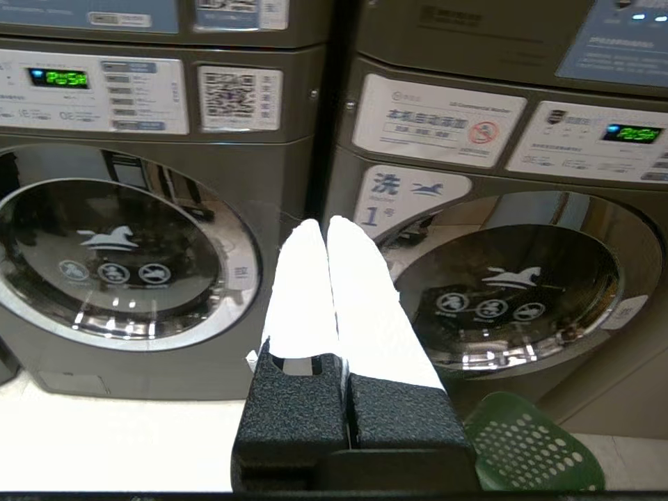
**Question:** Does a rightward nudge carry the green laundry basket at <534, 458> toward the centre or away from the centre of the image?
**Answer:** away from the centre

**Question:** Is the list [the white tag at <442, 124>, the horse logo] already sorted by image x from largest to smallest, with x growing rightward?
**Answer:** yes

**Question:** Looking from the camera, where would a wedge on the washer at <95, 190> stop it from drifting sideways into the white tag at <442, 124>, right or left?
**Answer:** right

